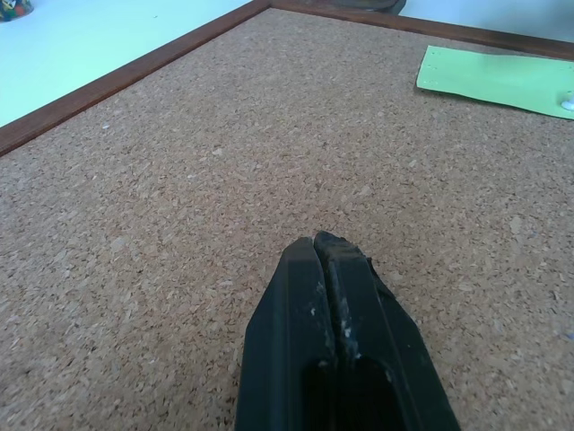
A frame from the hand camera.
Pixel (355,311) is at a depth of 0.06 m.
The distance between the lens and pixel (491,136) is 0.14 m.
Measured from the camera, pixel (403,34) is 0.22 m away.
As the crow flies, pixel (306,20) to pixel (122,217) is 0.20 m.
By my estimate, pixel (128,221) is 0.12 m from the camera.
From the lens, pixel (306,20) is about 0.24 m away.
The camera depth at pixel (122,217) is 0.12 m.
